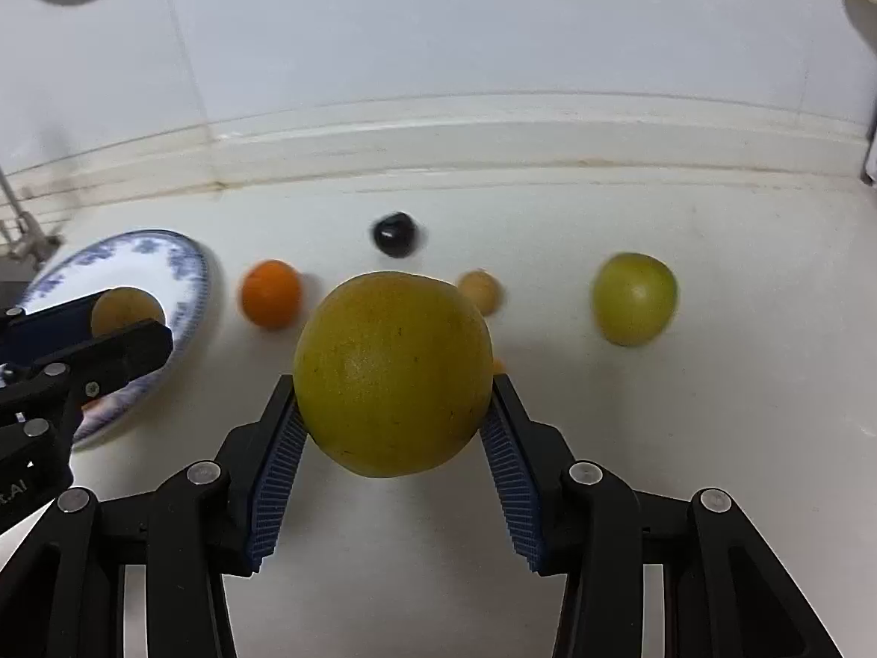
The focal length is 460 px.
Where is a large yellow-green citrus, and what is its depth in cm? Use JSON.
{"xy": [392, 372], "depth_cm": 9.2}
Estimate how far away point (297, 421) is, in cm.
10.5
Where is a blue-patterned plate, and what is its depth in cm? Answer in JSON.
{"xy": [189, 264], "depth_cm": 31.6}
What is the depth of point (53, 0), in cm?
30.4
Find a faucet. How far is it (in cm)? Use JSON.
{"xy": [22, 232], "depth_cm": 37.9}
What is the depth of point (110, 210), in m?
0.435
